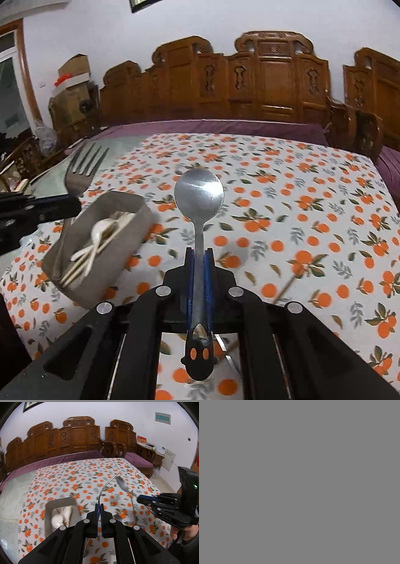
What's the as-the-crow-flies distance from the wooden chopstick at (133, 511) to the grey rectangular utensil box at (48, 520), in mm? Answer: roughly 336 millimetres
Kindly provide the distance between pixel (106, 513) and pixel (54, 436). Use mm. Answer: About 1344 millimetres.
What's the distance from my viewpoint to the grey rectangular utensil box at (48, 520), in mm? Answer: It's roughly 207 millimetres from the lens.
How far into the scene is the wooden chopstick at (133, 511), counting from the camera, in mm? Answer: The depth is 289 millimetres.
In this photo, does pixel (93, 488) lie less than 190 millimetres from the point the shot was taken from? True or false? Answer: False
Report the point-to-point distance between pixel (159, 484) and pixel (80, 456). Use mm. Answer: It's about 1609 millimetres.
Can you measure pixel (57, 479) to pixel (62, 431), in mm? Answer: I get 1005 millimetres.
